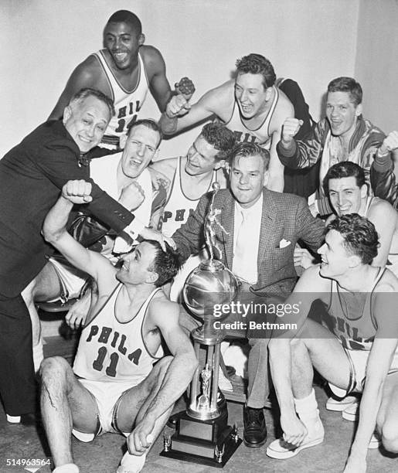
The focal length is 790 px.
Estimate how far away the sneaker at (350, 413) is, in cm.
377.1
